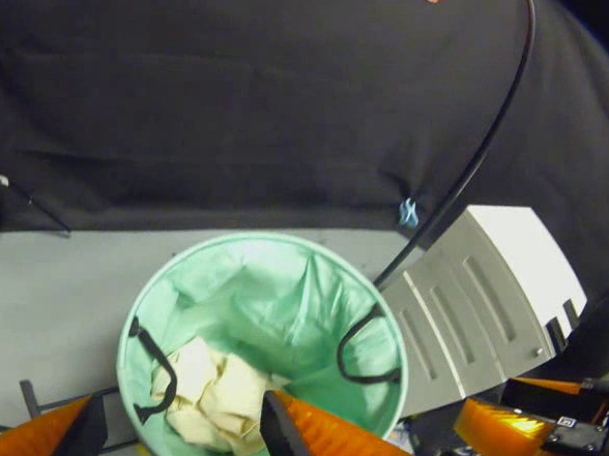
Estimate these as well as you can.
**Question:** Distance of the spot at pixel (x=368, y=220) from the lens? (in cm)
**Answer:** Estimated at 136.3 cm.

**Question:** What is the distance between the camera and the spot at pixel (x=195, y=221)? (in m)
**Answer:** It's 1.061 m away.

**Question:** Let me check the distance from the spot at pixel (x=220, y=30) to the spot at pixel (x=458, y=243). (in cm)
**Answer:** About 71.2 cm.

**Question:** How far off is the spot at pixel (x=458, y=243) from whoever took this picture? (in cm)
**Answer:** That's 67.2 cm.

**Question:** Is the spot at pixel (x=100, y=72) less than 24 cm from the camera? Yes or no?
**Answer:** No.

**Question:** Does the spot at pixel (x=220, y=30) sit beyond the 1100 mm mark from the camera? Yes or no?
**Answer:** No.

